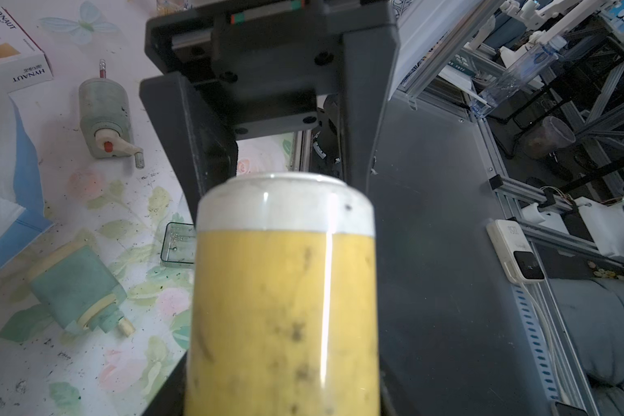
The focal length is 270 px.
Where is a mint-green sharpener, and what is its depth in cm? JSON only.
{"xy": [81, 292], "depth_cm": 25.6}
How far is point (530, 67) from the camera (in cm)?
75.5
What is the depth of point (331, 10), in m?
0.104
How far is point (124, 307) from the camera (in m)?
0.329
